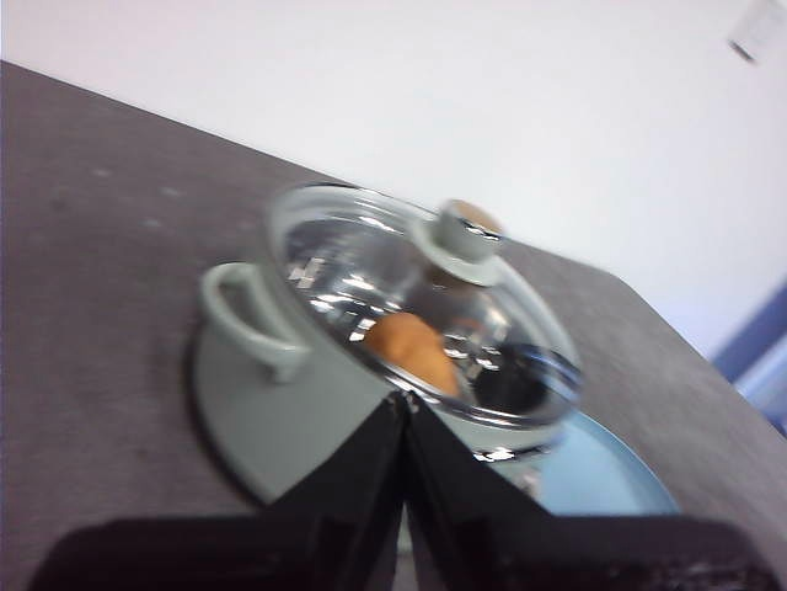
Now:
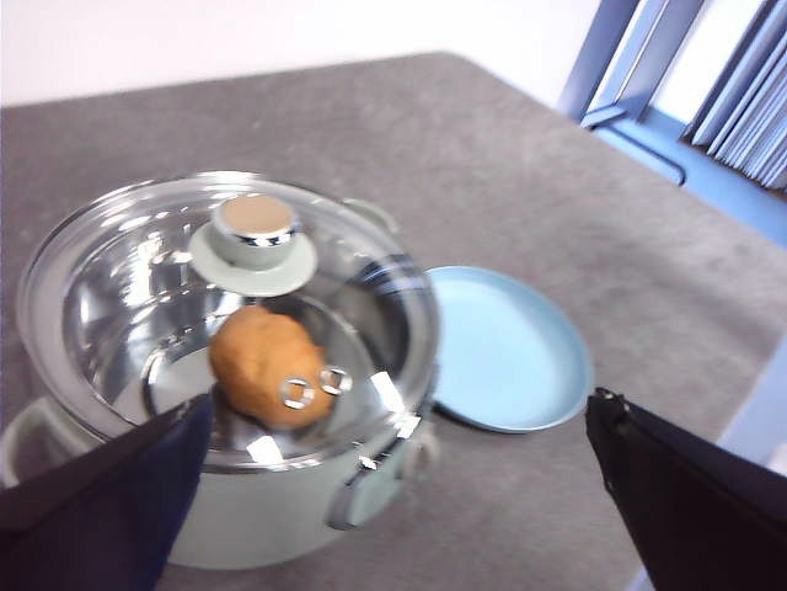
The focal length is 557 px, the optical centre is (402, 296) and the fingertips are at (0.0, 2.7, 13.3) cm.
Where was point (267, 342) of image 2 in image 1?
[418, 339]
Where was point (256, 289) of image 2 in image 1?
[451, 267]
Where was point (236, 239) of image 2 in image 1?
[458, 221]
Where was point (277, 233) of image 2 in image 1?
[492, 232]
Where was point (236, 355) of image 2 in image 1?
[390, 335]
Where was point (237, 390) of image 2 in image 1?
[383, 355]
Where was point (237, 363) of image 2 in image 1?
[389, 342]
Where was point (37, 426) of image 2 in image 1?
[234, 283]
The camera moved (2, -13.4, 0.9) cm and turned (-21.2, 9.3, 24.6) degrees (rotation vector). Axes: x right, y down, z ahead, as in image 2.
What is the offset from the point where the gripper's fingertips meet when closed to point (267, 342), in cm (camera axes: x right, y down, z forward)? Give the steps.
In image 1: (418, 339)
Lens distortion: small
Corrected for the turn = (418, 339) rotated by (21.2, -9.3, -24.6) degrees = (299, 143)
Parallax in y = 143 - 342 = -199 px
Pixels from centre = 143 - 296 = -153 px
Depth = (focal length * move down - pixels from centre * move ahead) / parallax = (557 * (-13.4) - (-153) * 0.9) / (-199) = (-7463.8 - (-137.7)) / (-199) = -7326.1 / (-199) = 36.8 cm
Right of the camera = (x - centre x) * depth / focal length = (267 - 402) * 36.8 / 557 = -8.9 cm
Down from the camera = (y - centre y) * depth / focal length = (342 - 296) * 36.8 / 557 = 3.0 cm
From the fingertips = (right, down, depth) - fingertips = (-8.9, 3.0, 36.8) - (0.0, 2.7, 13.3) = (-8.9, 0.3, 23.5) cm
Between the fingers? no
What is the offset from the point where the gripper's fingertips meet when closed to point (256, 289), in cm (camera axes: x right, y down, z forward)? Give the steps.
In image 1: (451, 267)
Lens distortion: small
Corrected for the turn = (451, 267) rotated by (21.2, -9.3, -24.6) degrees = (297, 52)
Parallax in y = 52 - 289 = -237 px
Pixels from centre = 52 - 296 = -244 px
Depth = (focal length * move down - pixels from centre * move ahead) / parallax = (557 * (-13.4) - (-244) * 0.9) / (-237) = (-7463.8 - (-219.6)) / (-237) = -7244.2 / (-237) = 30.6 cm
Right of the camera = (x - centre x) * depth / focal length = (256 - 402) * 30.6 / 557 = -8.0 cm
Down from the camera = (y - centre y) * depth / focal length = (289 - 296) * 30.6 / 557 = -0.4 cm
From the fingertips = (right, down, depth) - fingertips = (-8.0, -0.4, 30.6) - (0.0, 2.7, 13.3) = (-8.0, -3.1, 17.3) cm
Between the fingers? no
